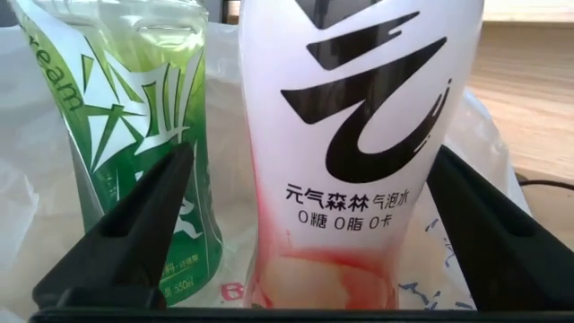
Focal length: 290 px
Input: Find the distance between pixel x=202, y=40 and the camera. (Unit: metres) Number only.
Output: 0.120
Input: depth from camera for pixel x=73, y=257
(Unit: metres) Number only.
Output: 0.067
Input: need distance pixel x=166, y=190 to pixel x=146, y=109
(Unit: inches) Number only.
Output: 1.4
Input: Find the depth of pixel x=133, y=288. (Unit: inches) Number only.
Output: 2.5
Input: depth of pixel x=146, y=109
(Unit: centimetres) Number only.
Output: 10.9
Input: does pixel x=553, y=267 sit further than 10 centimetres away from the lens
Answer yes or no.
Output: No
